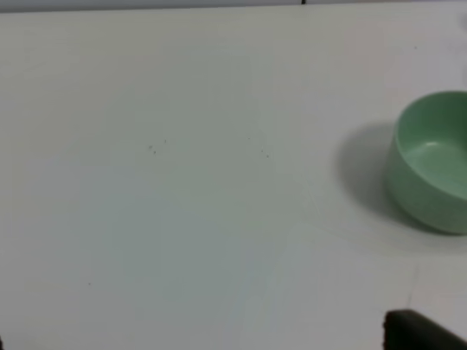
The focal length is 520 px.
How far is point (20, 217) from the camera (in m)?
0.42
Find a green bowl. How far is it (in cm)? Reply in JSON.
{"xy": [432, 165], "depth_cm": 44.7}
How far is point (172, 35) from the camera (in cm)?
58.2
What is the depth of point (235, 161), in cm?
46.6
